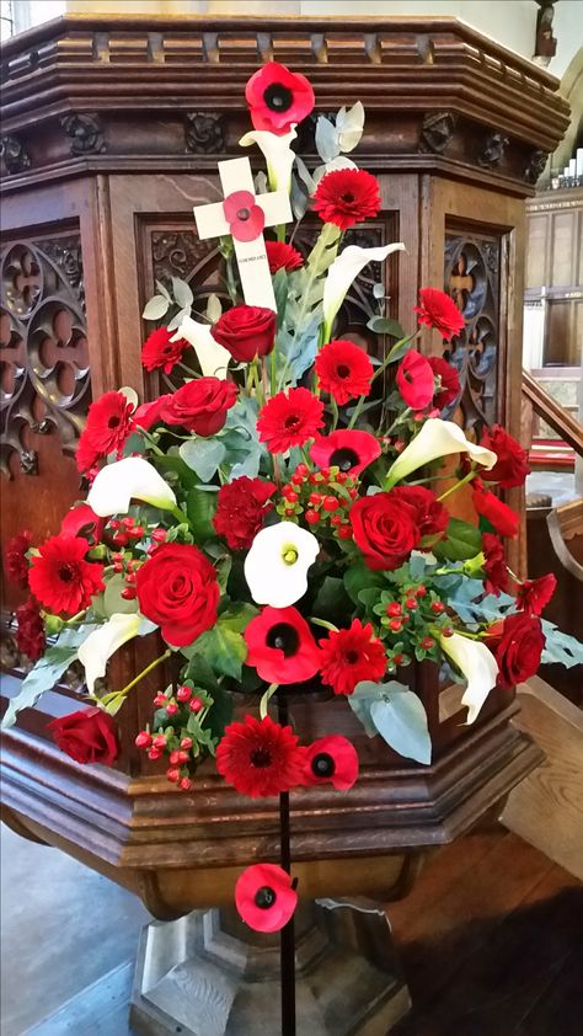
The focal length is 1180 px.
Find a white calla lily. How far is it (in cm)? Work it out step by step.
Position in the image: (436, 448)
Opposite edges: (389, 469), (490, 449)
Apparent span = sqrt((490 - 389)**2 + (469 - 449)**2) = 103 px
Physical span ~ 8.9 cm
Distance = focal length * physical span / apparent span = 1180 * 8.9 / 103 = 102.0 cm
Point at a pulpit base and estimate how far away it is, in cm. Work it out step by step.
Position in the image: (246, 976)
Opposite edges: (135, 981), (399, 968)
Apparent span = sqrt((399 - 135)**2 + (981 - 968)**2) = 264 px
Physical span ~ 32.1 cm
Distance = focal length * physical span / apparent span = 1180 * 32.1 / 264 = 143.5 cm
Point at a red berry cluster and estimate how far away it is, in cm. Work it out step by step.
Position in the image: (320, 498)
Opposite edges: (282, 489), (351, 506)
Apparent span = sqrt((351 - 282)**2 + (506 - 489)**2) = 71 px
Physical span ~ 5.8 cm
Distance = focal length * physical span / apparent span = 1180 * 5.8 / 71 = 96.4 cm
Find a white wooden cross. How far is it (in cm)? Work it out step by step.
Position in the image: (242, 247)
Opposite edges: (231, 159), (262, 305)
Apparent span = sqrt((262 - 231)**2 + (305 - 159)**2) = 149 px
Physical span ~ 13.6 cm
Distance = focal length * physical span / apparent span = 1180 * 13.6 / 149 = 107.7 cm
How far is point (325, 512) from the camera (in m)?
0.970
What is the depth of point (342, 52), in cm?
109.3
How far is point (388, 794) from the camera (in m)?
1.210
